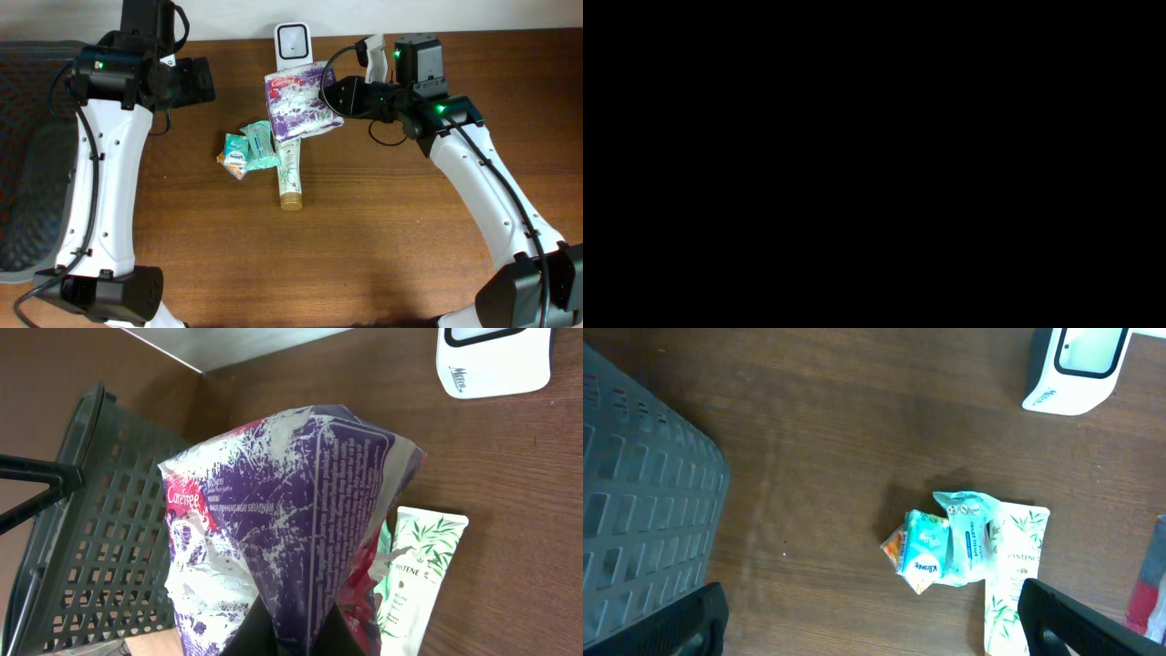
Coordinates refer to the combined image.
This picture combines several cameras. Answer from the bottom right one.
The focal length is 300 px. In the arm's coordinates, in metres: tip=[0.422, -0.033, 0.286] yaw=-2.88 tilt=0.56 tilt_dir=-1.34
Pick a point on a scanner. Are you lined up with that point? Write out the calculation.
Scanner: pixel (1076, 365)
Spot straight below the gripper: (868, 541)
Gap right in the image ≈ 0.241 m
Gap up in the image ≈ 0.211 m
Image right, in the arm's axes = (cos(yaw), sin(yaw)) = (cos(-2.88), sin(-2.88)) = (-0.966, -0.259)
Image up, in the arm's axes = (-sin(yaw), cos(yaw)) = (0.259, -0.966)
Move = gap right * image right + gap up * image up = 0.241 * (-0.966, -0.259) + 0.211 * (0.259, -0.966) = (-0.178, -0.266) m
Goal = tip + move = (0.422, -0.033) + (-0.178, -0.266) = (0.244, -0.299) m
Distance to move = sqrt((-0.178)^2 + (-0.266)^2) = 0.320 m
Lined up (within 0.02 m)? 0.320 >= 0.02, so no
